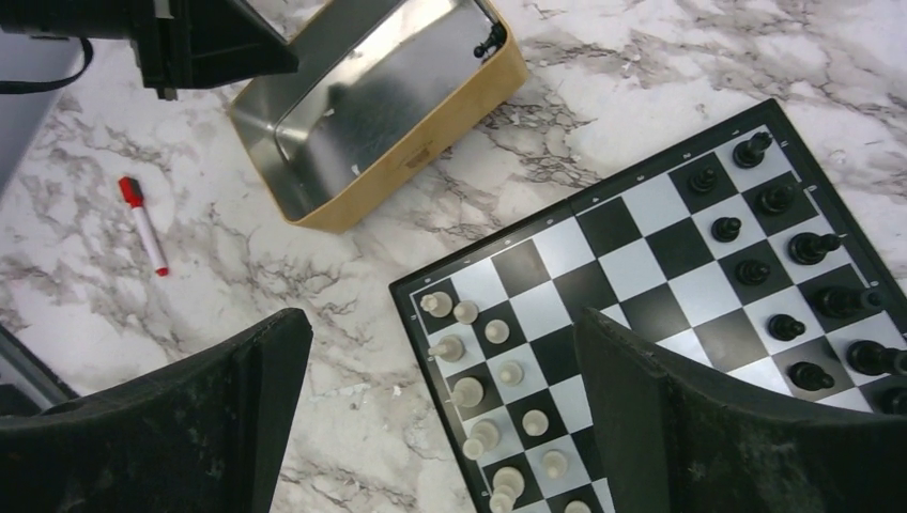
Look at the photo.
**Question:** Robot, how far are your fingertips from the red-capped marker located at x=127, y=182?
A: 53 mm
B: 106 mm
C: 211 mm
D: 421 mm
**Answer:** D: 421 mm

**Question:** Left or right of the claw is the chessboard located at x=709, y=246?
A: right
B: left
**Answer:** A: right

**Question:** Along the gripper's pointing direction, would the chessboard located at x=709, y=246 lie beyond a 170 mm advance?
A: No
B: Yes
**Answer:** A: No

